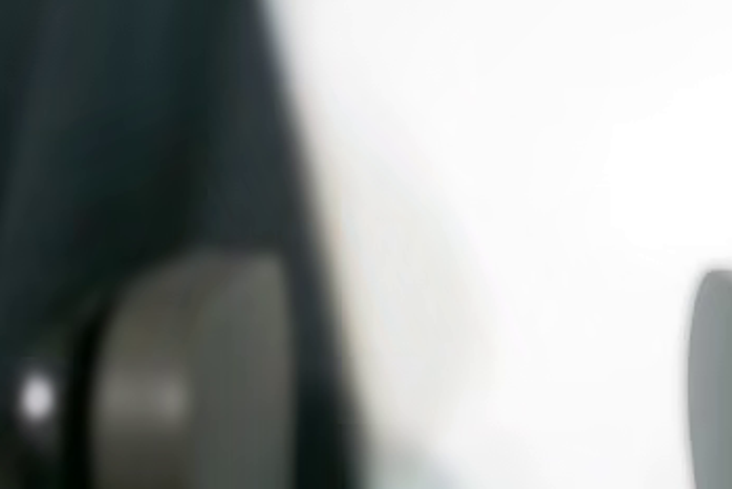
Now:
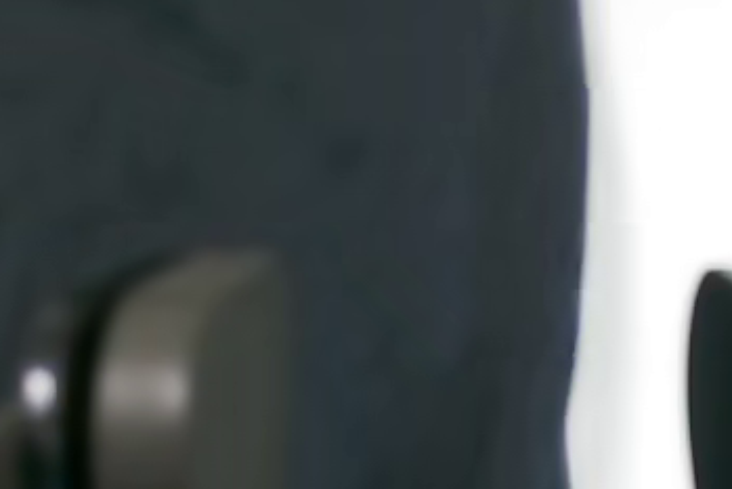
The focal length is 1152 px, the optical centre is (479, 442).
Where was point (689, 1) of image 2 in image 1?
out of view
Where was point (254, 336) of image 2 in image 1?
on the gripper
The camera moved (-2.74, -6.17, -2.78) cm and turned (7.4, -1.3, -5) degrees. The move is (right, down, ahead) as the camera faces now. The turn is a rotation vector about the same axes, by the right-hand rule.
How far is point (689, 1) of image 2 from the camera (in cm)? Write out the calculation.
Same point in image 1: out of view, so can't triangulate
Estimated depth ≈ 18.9 cm
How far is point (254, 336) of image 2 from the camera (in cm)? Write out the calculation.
Same point in image 1: it moves with the camera, so can't triangulate
Estimated depth ≈ 10.1 cm
